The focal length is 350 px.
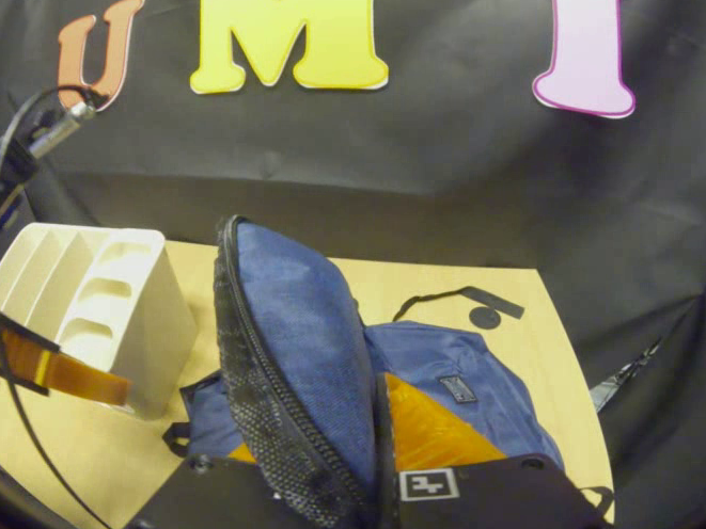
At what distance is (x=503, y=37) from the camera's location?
384mm

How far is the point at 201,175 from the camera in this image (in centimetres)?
61.6

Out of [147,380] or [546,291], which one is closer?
[147,380]

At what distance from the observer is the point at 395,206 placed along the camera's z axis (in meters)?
0.603

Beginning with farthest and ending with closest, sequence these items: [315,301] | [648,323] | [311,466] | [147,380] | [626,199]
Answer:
[648,323] → [626,199] → [147,380] → [315,301] → [311,466]

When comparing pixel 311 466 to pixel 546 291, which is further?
pixel 546 291

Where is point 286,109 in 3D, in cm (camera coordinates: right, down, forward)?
(-11.0, -28.9, 52.1)

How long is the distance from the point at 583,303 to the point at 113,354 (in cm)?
85.7

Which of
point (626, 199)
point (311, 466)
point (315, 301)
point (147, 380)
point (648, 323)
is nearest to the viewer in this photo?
point (311, 466)

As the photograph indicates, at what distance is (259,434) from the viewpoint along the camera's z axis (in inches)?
2.78

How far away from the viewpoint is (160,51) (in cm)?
46.5

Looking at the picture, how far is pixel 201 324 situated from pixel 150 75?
539 millimetres

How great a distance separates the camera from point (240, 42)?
1.486 feet

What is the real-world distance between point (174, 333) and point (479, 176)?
543mm

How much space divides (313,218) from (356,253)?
0.119 meters

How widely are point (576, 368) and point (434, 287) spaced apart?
12.13 inches

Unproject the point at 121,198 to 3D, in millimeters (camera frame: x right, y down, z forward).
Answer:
(-519, -163, 651)

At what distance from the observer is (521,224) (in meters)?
0.595

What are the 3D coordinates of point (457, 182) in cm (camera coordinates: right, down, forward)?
(17.5, -15.5, 55.5)

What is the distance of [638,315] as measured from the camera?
2.109 ft

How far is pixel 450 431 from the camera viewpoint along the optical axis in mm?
97

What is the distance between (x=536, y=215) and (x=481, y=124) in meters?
0.222

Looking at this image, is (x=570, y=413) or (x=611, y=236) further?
(x=611, y=236)
